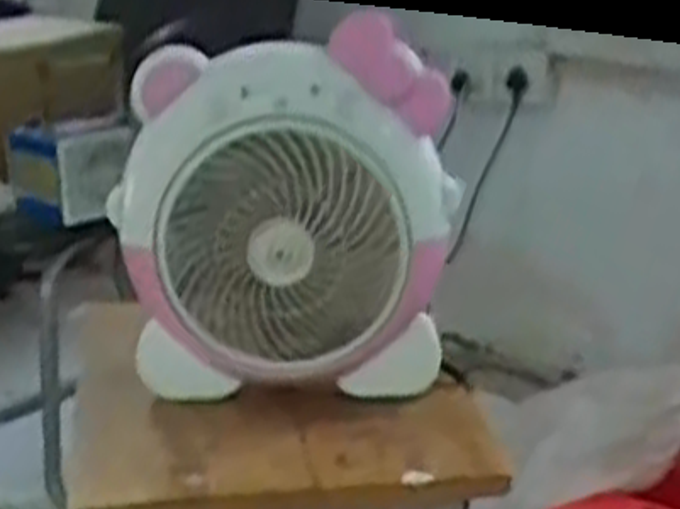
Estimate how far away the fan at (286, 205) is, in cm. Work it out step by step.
Endpoints: (355, 10), (355, 398)
Real size ≈ 30.1 cm
Apparent size = 398 - 10 = 388 px
Focal length ≈ 1260 px
Distance from the camera = focal length * real size / apparent size = 1260 * 30.1 / 388 = 97.7 cm
